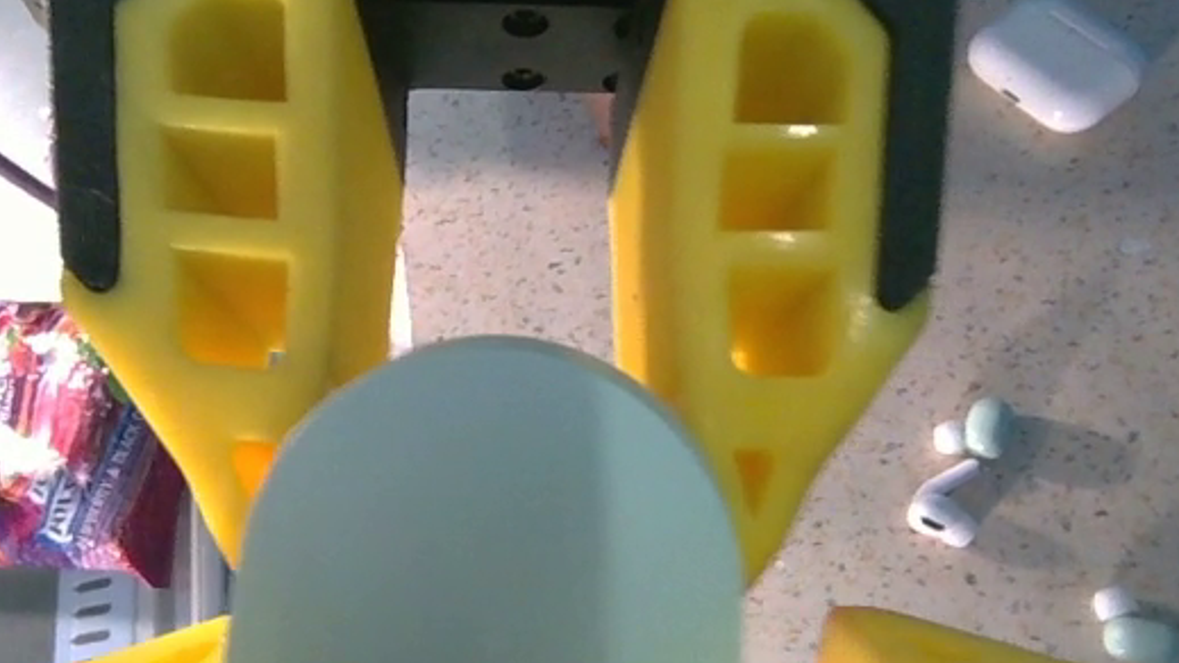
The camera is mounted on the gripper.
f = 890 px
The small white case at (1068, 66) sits 335 millimeters from the camera.
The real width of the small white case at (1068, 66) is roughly 56 millimeters.
